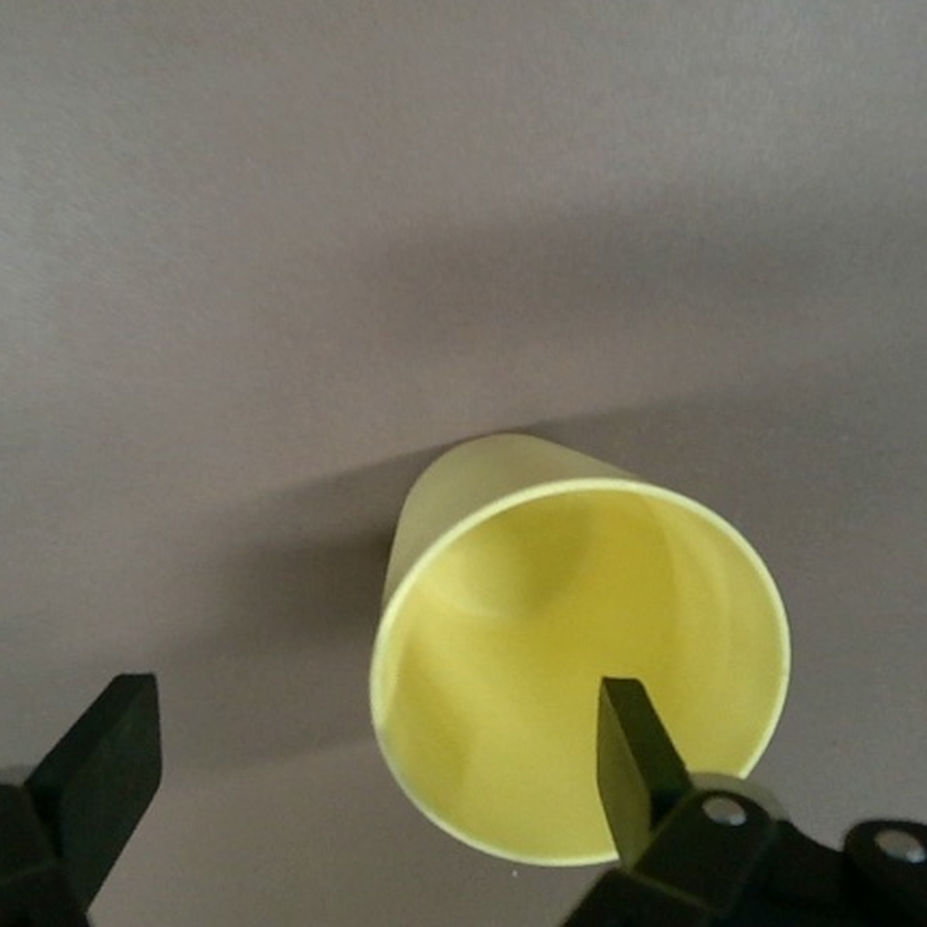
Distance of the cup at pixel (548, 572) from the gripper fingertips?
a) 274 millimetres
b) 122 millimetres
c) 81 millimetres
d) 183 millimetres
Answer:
c
